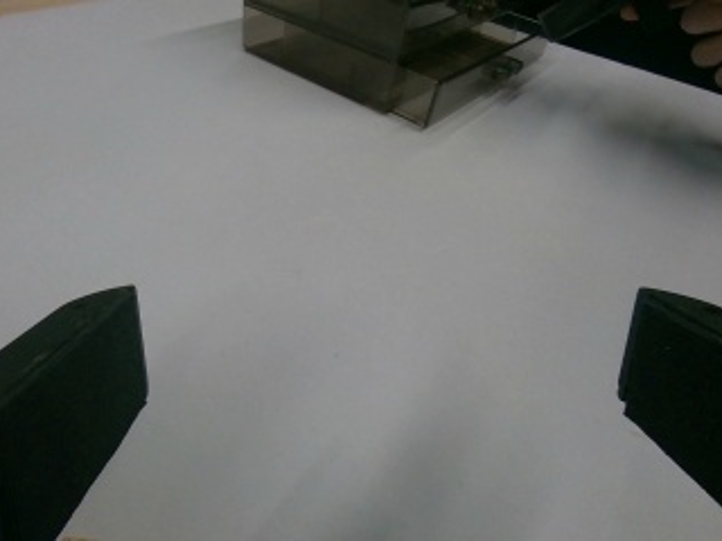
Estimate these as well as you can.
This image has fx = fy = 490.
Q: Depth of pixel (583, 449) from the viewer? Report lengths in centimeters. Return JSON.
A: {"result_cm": 17.6}
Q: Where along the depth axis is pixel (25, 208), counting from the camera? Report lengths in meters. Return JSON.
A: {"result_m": 0.209}
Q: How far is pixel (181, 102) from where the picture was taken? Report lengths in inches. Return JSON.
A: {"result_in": 11.7}
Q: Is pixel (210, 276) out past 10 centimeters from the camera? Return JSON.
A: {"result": true}
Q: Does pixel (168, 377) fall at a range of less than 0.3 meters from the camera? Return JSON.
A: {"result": true}
